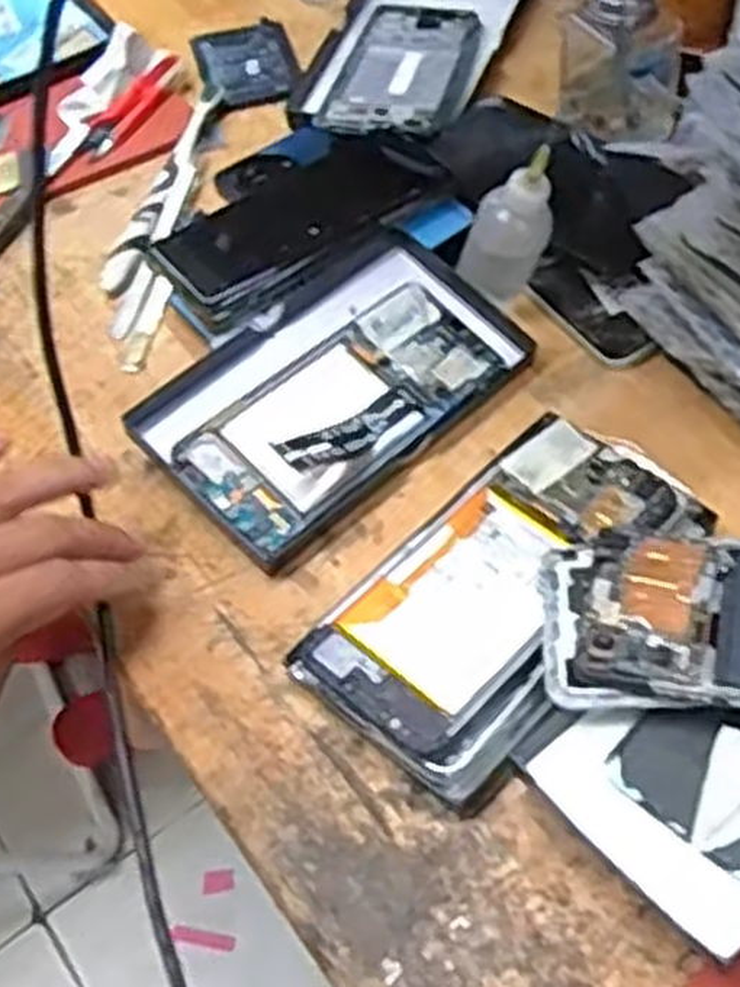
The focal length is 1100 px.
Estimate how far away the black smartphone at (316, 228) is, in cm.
60.2
